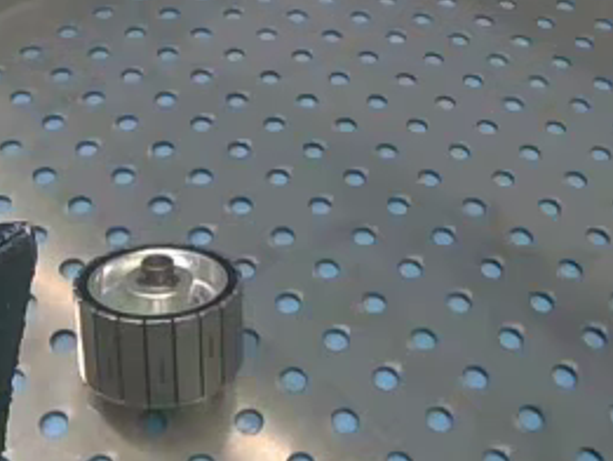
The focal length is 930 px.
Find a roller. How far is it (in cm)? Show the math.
Position in the image: (158, 323)
Edge pixels: (157, 245), (157, 412)
Apparent size = 412 − 245 = 167 px
Actual size ≈ 3.7 cm
Distance = focal length × actual size ÷ apparent size = 930 × 3.7 ÷ 167 = 20.6 cm
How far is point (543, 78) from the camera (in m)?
0.307
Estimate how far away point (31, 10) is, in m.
0.314
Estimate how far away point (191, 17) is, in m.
0.317
